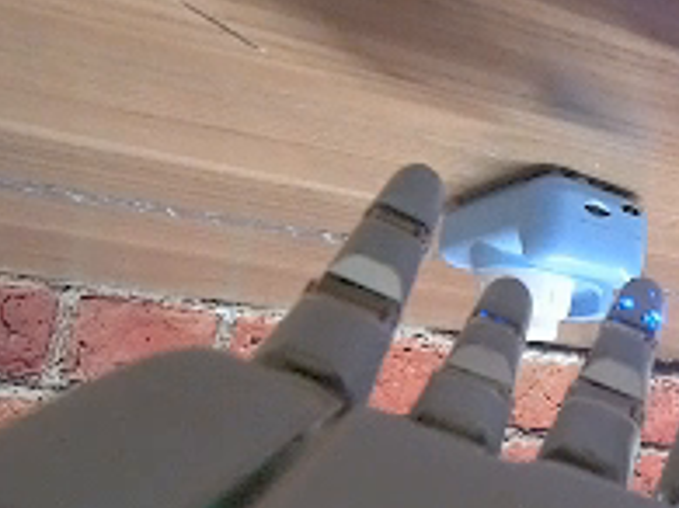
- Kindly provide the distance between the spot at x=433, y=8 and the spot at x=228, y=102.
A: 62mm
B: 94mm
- B: 94mm
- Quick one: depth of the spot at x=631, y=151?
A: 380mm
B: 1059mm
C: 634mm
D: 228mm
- D: 228mm
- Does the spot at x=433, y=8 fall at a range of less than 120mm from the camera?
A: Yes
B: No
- B: No
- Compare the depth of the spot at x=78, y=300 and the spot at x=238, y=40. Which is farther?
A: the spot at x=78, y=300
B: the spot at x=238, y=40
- A: the spot at x=78, y=300
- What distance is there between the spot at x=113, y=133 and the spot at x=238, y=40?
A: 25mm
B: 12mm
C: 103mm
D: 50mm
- C: 103mm
